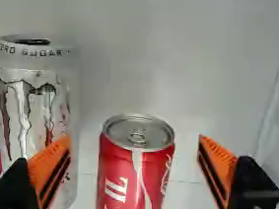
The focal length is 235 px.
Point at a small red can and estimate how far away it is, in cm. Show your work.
Position in the image: (136, 194)
Edge pixels: (97, 183), (166, 187)
Span in the image = √((166 − 97)² + (187 − 183)²) = 69 px
Actual span ≈ 5.1 cm
Distance from the camera = focal length × actual span / span in the image = 235 × 5.1 / 69 = 17.4 cm
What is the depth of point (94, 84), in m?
0.261
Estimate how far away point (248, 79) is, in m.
0.260
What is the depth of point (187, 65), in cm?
25.4
